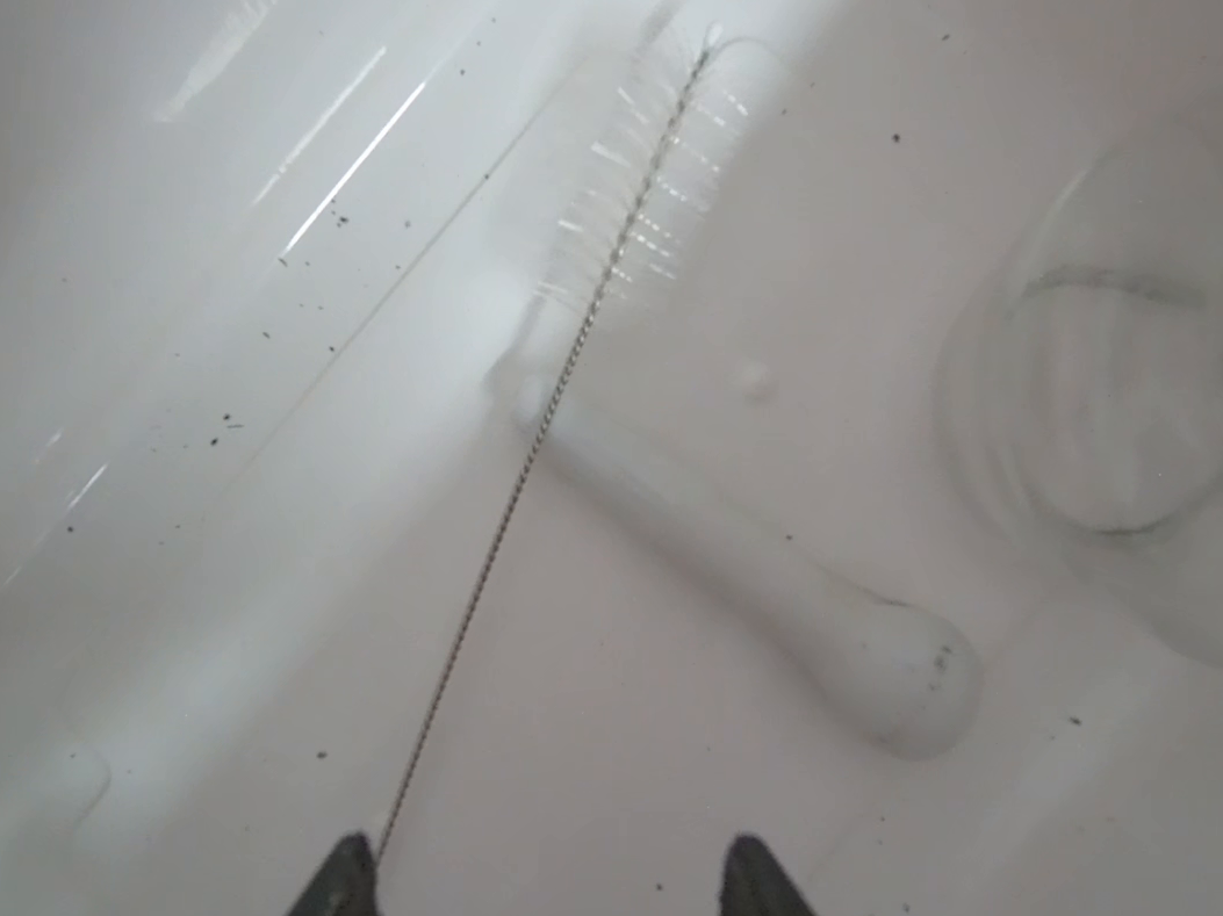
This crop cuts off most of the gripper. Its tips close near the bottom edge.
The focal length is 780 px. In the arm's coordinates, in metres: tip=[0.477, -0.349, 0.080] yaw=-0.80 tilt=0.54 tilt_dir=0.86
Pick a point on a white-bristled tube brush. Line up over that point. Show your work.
White-bristled tube brush: at (880, 656)
Going straight down, the gripper lands at: (554, 732)
Error right in the image ~ 0.065 m
Error up in the image ~ 0.014 m
Image right, in the arm's axes = (cos(yaw), sin(yaw)) = (cos(-0.80), sin(-0.80)) = (0.697, -0.717)
Image up, in the arm's axes = (-sin(yaw), cos(yaw)) = (0.717, 0.697)
Move = error right * image right + error up * image up = 0.065 * (0.697, -0.717) + 0.014 * (0.717, 0.697) = (0.055, -0.037) m
Goal = tip + move = (0.477, -0.349) + (0.055, -0.037) = (0.532, -0.386) m
Length of the move = sqrt(0.055**2 + (-0.037)**2) = 0.066 m
Lined up already (within 0.02 m)? 0.066 >= 0.02, so no
